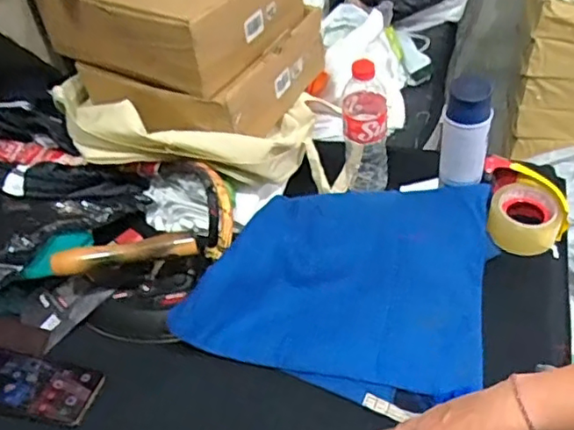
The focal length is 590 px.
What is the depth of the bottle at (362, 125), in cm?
87.4
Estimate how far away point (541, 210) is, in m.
0.831
